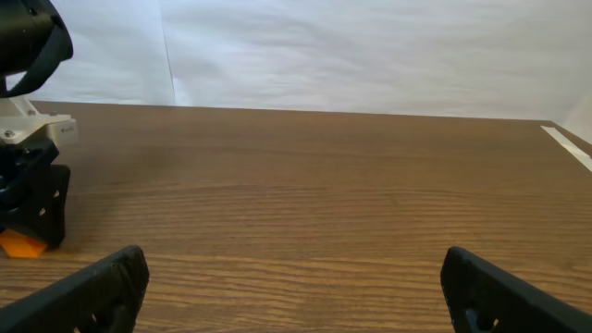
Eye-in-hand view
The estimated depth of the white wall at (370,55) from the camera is 55.8 centimetres.
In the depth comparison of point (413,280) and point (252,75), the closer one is point (413,280).
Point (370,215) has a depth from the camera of 36.7 centimetres.
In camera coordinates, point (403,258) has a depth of 31.5 centimetres.
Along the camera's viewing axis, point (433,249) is 32.8 centimetres out.
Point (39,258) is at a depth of 29.3 centimetres.
